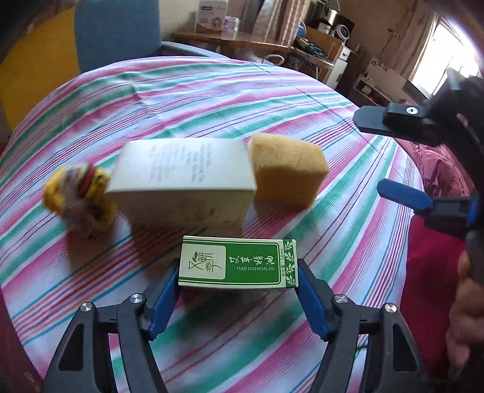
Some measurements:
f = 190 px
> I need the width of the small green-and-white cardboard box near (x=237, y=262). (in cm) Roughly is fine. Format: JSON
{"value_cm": 3}
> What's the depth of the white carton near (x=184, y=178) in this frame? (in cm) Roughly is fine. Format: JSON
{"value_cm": 11}
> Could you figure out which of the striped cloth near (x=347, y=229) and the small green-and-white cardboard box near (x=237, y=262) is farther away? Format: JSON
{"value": "striped cloth"}
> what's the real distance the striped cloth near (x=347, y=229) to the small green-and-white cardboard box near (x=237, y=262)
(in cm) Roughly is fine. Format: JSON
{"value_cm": 14}
